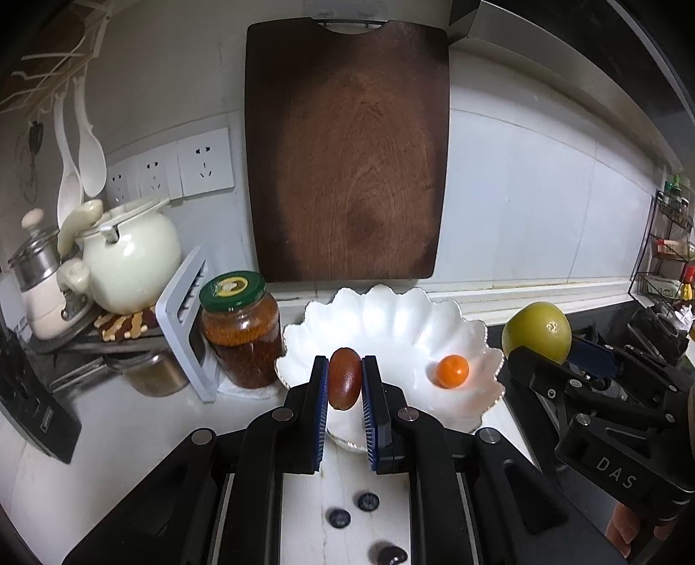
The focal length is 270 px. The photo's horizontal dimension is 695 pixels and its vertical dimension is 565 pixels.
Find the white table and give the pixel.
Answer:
(130, 434)

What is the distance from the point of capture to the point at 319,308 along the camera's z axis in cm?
39.7

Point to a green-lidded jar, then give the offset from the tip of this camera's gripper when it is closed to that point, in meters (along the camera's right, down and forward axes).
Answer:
(241, 330), offset (-0.115, 0.004, 0.153)

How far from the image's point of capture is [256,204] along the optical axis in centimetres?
33.3

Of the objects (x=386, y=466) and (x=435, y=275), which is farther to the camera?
(x=435, y=275)

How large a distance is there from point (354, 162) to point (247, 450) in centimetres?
33.1

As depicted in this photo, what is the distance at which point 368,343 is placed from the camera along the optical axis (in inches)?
16.12

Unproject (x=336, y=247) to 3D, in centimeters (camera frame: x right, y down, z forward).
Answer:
(-1.1, -6.7, 37.4)

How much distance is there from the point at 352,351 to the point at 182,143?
1.244ft

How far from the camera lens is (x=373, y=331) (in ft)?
1.389

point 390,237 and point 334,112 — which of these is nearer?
point 334,112

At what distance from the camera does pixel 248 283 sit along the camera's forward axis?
303 mm

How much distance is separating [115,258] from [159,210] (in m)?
0.090

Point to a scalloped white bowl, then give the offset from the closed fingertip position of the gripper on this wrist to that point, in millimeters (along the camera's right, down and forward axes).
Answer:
[391, 313], offset (78, -5, 304)

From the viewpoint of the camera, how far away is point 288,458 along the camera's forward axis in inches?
2.56

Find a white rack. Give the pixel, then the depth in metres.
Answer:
(185, 321), 0.267 metres

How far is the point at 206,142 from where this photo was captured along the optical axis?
0.963ft

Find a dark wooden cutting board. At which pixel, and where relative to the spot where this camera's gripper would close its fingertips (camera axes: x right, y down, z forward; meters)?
[347, 152], offset (0.005, -0.216, 0.174)

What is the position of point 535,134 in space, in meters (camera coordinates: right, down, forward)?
(0.327, -0.275, 0.305)

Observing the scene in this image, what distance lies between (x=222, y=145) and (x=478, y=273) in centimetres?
47.7

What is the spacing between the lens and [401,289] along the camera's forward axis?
452 mm

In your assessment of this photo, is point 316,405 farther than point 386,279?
No
